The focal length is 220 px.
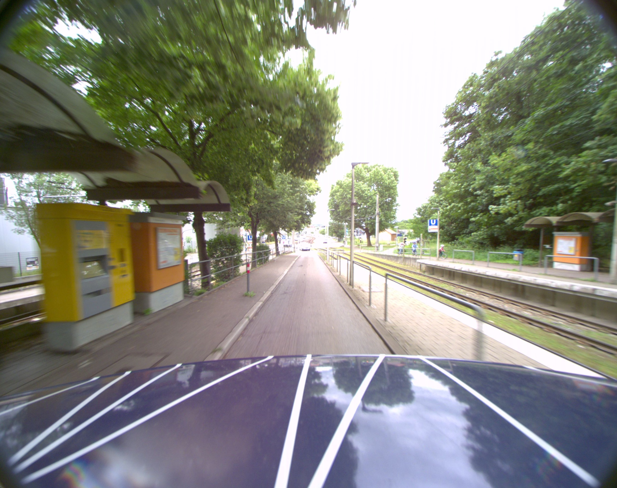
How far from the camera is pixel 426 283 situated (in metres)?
14.3

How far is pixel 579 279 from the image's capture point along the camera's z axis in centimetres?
991

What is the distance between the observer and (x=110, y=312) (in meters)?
3.37

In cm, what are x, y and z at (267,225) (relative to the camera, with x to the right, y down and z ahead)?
(-420, -208, 2153)

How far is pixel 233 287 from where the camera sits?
7972mm

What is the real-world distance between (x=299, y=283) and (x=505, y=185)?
51.8ft

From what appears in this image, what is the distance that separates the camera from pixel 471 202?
1802 centimetres

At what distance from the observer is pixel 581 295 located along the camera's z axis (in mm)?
7195

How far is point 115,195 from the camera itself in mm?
3611

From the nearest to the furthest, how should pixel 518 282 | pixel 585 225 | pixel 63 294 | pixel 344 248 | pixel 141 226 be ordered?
1. pixel 63 294
2. pixel 141 226
3. pixel 518 282
4. pixel 585 225
5. pixel 344 248

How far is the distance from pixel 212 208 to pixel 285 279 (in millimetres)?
5689

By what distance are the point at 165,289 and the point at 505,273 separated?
16070 mm

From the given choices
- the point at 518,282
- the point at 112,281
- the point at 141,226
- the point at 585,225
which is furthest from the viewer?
the point at 585,225

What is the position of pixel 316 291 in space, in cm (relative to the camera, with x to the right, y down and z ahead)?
(27, 169, 818)

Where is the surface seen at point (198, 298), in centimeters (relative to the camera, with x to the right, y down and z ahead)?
(-316, 149, 618)

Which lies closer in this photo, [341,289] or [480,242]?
[341,289]

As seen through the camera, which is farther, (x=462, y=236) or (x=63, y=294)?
(x=462, y=236)

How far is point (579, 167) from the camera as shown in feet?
30.7

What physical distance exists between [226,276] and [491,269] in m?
15.5

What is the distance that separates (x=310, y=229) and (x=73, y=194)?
23808 mm

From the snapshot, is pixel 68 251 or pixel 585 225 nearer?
pixel 68 251

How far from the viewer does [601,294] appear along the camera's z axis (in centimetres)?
711

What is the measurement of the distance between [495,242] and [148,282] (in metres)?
24.9
